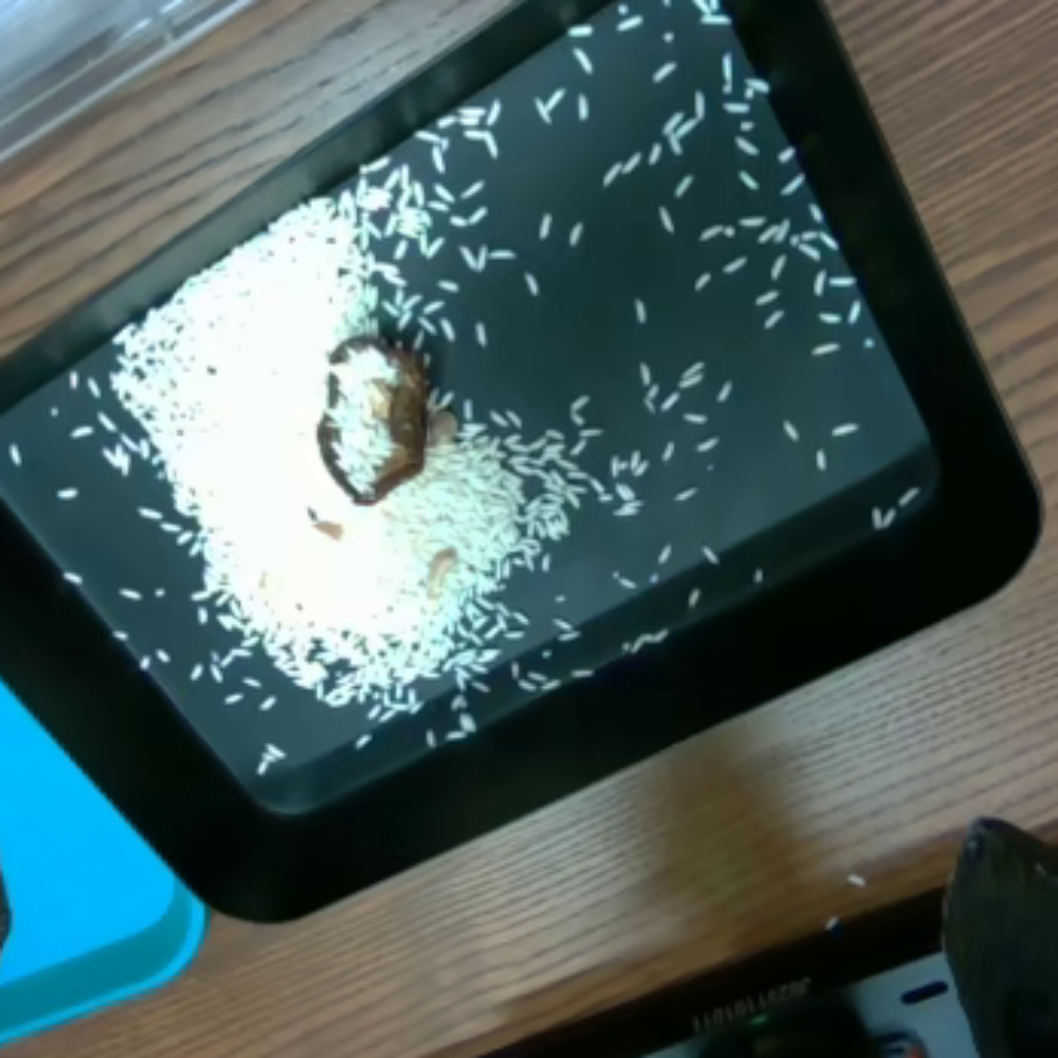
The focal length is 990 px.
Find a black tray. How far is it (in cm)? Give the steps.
Position in the image: (821, 586)
Opposite edges: (297, 160), (591, 779)
Size in the image = √((591 - 297)² + (779 - 160)²) = 685 px
Physical size ≈ 19.4 cm
Depth = focal length × physical size / size in the image = 990 × 19.4 / 685 = 28.0 cm
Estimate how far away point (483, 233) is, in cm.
26.6
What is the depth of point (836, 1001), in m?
0.354
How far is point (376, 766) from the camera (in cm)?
33.6
